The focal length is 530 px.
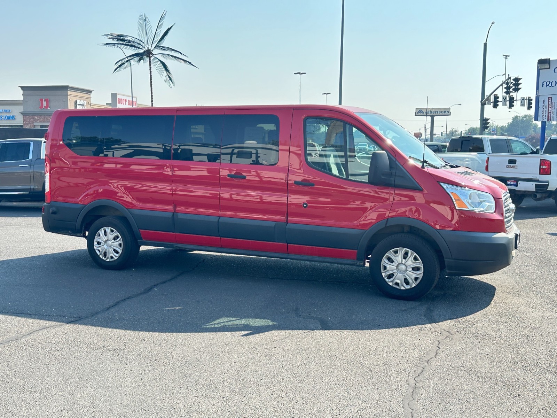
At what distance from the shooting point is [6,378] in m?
3.87

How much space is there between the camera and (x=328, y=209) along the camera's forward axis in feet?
19.7

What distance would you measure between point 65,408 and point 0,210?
12.2 m

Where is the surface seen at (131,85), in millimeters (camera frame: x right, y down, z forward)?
(-17392, -14627, 62812)

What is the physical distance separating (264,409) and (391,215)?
9.55 ft

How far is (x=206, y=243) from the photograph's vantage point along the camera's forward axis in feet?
21.9

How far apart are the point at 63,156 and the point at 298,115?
3442mm

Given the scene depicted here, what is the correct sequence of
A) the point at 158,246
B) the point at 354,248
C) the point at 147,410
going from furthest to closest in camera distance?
the point at 158,246
the point at 354,248
the point at 147,410

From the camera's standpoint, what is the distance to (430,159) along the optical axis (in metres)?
6.24

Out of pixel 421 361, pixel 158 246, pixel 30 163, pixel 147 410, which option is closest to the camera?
pixel 147 410

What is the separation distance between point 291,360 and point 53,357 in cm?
191

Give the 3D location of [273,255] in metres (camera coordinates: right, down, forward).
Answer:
(-0.06, 0.55, 6.32)

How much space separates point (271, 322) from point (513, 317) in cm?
242

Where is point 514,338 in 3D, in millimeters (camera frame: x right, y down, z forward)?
(2088, 1145, 4691)

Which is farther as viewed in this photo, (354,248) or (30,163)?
(30,163)

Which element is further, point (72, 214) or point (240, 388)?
point (72, 214)

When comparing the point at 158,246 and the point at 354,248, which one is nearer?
the point at 354,248

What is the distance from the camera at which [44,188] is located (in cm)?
1335

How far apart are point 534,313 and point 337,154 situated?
8.63 feet

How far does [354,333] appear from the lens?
4805mm

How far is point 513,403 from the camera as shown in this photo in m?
3.50

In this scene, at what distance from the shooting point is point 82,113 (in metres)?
7.28

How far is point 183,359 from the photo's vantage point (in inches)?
166
